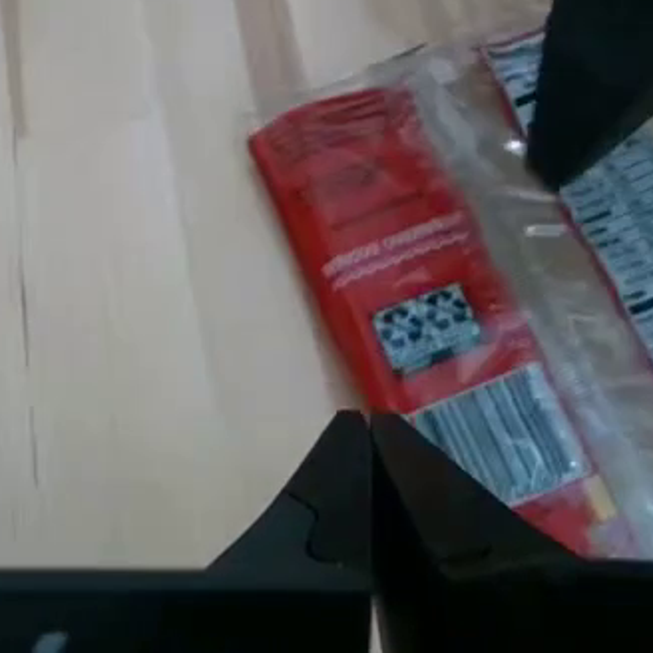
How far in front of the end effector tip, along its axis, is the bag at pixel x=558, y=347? Approximately 59 mm
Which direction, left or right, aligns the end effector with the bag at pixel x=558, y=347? Right
